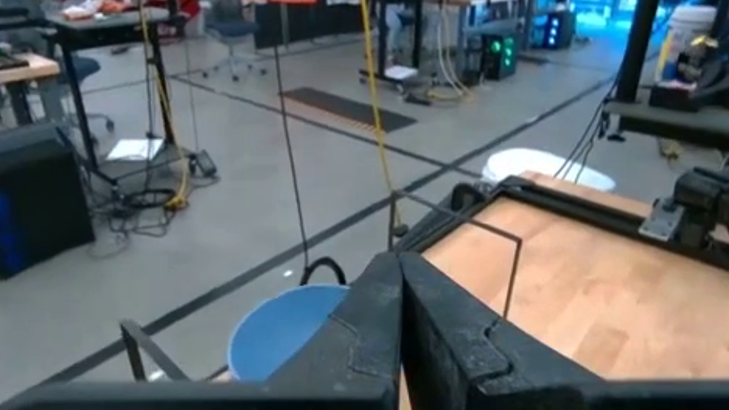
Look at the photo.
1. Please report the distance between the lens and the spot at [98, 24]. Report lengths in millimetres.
~2498 mm
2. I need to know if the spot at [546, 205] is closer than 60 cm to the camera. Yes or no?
No
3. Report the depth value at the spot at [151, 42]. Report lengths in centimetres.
~268.6 cm
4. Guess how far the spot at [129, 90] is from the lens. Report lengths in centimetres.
~422.3 cm
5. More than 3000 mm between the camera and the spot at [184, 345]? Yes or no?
No
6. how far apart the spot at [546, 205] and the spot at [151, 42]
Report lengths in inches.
~94.7 in
